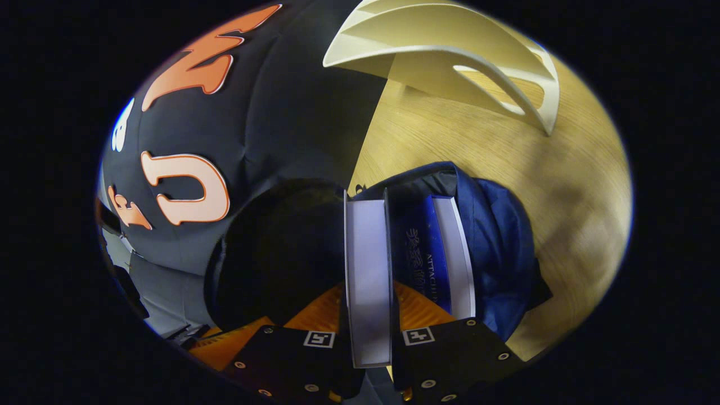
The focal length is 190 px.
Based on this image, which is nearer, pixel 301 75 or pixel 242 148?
pixel 301 75

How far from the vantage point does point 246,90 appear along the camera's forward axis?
0.234 meters

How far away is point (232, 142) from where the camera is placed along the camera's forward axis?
0.304 metres

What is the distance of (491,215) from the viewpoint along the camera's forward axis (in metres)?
0.131

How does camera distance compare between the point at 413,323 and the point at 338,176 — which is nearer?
the point at 413,323

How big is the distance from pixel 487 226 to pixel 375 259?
10.5cm

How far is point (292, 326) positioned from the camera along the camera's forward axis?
0.073 metres

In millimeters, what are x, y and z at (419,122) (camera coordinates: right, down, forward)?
(98, -162, 259)

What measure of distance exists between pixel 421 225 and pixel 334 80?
391 mm

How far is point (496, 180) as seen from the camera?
14.2 centimetres

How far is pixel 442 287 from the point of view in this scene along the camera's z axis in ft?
0.412

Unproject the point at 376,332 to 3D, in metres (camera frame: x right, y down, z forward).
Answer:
(0.010, 0.097, 0.095)

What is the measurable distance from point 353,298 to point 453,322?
2.78 inches

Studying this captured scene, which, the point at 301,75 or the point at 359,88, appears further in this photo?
the point at 359,88

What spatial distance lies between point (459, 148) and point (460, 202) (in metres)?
0.087

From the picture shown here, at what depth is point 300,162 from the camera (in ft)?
1.444

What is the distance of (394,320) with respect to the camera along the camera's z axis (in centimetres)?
8.2

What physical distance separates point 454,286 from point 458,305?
0.067 feet

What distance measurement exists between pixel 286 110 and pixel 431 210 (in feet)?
1.217

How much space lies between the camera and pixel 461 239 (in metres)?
0.146

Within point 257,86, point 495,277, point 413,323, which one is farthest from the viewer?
point 257,86

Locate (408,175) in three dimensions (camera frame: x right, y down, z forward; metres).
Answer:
(0.051, -0.039, 0.186)

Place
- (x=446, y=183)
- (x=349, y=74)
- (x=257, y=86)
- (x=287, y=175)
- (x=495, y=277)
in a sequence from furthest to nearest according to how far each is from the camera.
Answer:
(x=287, y=175)
(x=349, y=74)
(x=257, y=86)
(x=446, y=183)
(x=495, y=277)
